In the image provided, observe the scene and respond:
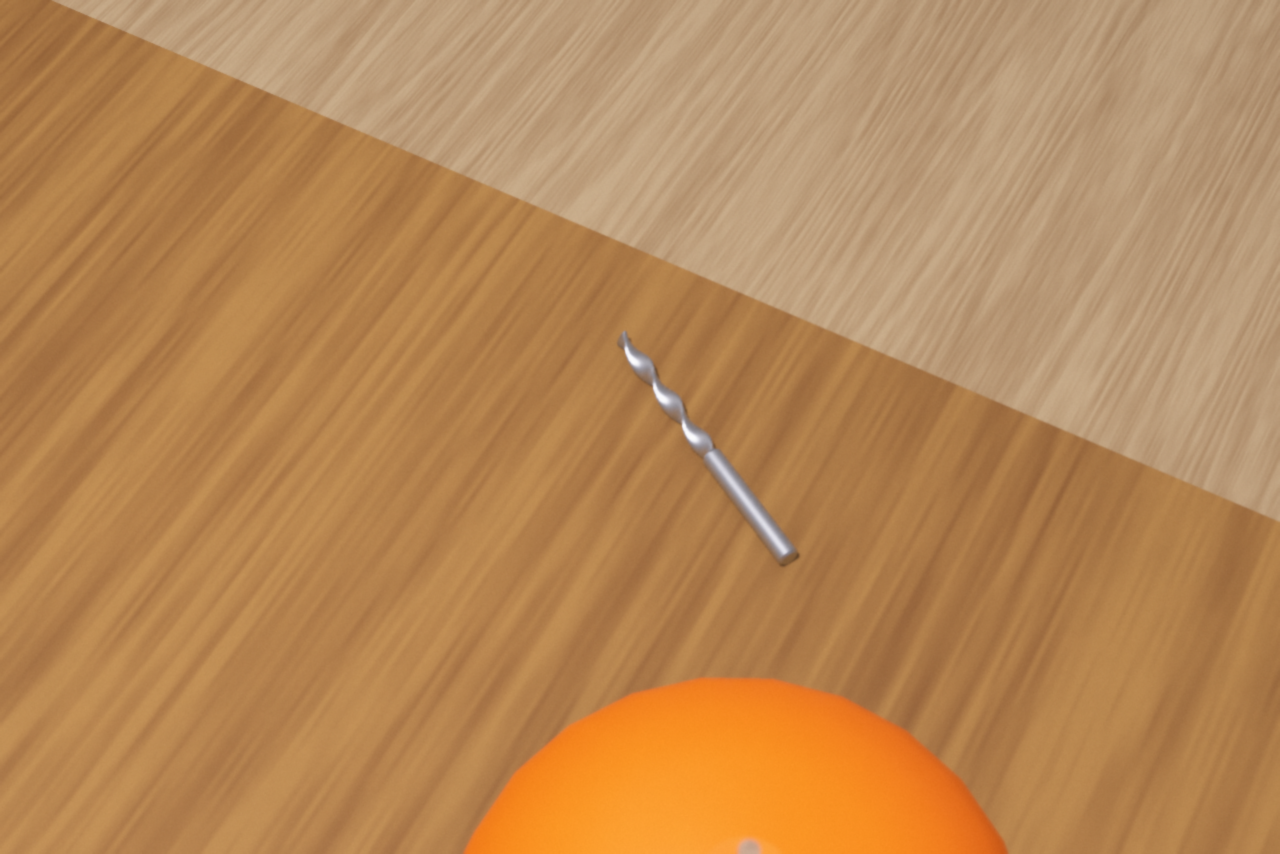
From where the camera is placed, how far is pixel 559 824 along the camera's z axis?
22.4 centimetres

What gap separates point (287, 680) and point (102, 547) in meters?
0.041

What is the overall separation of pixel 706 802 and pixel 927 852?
0.026 meters

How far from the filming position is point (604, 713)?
24.3cm

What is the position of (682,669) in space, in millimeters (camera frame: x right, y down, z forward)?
(7, 39, 306)

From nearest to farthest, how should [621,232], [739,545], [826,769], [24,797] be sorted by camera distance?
[826,769] < [24,797] < [739,545] < [621,232]

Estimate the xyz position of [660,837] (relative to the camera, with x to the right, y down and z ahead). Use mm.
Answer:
(2, 47, 218)

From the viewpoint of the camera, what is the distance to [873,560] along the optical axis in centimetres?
31.6

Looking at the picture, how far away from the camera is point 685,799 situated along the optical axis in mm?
221

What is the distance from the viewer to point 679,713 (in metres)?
0.233

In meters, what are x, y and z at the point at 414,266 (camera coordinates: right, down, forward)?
(-0.041, -0.029, 0.351)

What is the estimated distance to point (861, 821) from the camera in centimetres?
22.0

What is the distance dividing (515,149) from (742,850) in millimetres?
192

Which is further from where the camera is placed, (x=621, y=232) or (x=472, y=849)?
(x=621, y=232)

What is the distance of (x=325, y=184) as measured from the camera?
14.25 inches

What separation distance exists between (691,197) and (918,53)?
5.8 centimetres

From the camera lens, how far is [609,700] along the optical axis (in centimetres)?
30.3

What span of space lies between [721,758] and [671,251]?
14.7 centimetres

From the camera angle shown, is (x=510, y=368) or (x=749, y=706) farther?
(x=510, y=368)

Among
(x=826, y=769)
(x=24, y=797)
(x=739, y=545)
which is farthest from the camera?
(x=739, y=545)

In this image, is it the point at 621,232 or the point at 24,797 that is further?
the point at 621,232

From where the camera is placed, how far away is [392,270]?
1.150 ft

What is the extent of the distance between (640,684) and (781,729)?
7.7cm
